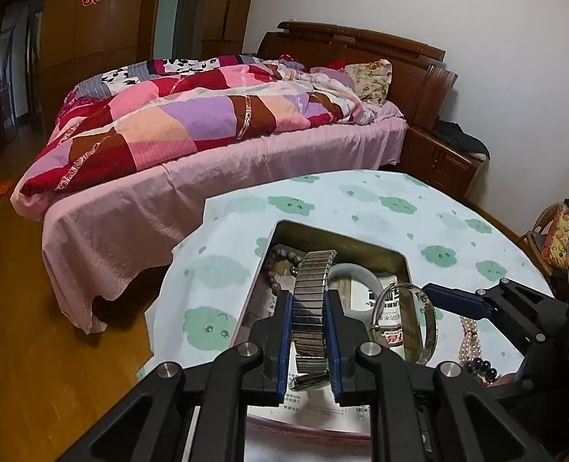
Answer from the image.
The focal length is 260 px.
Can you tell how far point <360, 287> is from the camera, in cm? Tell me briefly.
The camera is separated from point <360, 287> by 28cm.
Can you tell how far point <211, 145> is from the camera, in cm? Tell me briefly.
The camera is separated from point <211, 145> by 81cm.
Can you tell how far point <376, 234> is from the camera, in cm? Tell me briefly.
The camera is separated from point <376, 234> by 36cm.
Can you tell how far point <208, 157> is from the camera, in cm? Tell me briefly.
The camera is separated from point <208, 157> by 79cm.
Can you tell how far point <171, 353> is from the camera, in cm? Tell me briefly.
The camera is separated from point <171, 353> by 20cm.
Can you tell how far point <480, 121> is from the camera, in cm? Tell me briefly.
The camera is separated from point <480, 121> by 138cm.
